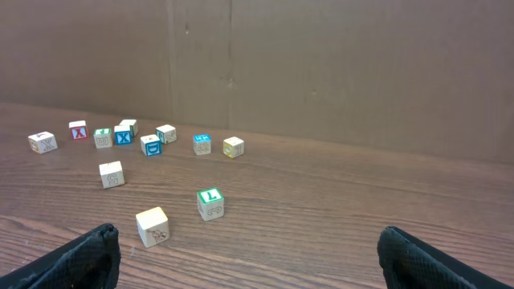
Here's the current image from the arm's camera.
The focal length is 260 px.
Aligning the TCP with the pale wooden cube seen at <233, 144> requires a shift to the left.
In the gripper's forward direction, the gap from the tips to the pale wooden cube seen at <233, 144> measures 39 cm.
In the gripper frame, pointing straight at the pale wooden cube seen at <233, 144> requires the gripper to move down.
